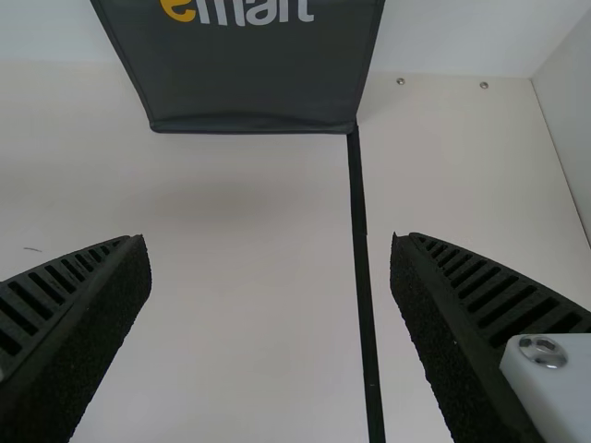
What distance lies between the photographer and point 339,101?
0.484 meters

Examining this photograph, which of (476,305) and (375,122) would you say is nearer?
(476,305)

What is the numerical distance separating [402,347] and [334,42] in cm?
34.9

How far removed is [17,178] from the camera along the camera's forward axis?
482 millimetres

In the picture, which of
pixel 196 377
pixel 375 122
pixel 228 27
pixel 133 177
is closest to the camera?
pixel 228 27

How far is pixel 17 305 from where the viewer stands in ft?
0.252

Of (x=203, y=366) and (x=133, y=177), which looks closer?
(x=203, y=366)

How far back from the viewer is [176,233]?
458mm

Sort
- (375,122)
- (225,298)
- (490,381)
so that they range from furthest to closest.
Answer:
(375,122) → (225,298) → (490,381)

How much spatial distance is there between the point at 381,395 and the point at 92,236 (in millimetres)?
392

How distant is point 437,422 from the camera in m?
0.382

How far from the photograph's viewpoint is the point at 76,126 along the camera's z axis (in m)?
0.522

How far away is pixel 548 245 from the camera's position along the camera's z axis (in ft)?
1.569

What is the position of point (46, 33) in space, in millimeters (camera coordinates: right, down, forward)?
(-370, -278, 532)

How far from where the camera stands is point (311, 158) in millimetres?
517

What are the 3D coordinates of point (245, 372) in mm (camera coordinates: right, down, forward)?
(-56, 165, 394)

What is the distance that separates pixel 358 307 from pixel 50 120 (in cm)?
51.0

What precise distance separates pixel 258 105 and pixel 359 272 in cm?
25.3

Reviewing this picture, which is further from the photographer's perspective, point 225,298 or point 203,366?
point 225,298

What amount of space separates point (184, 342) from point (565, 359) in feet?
1.312

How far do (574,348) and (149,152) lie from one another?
0.528m

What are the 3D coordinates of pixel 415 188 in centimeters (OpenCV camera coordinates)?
(16.5, -4.5, 50.5)

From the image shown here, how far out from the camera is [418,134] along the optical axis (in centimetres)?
54.6
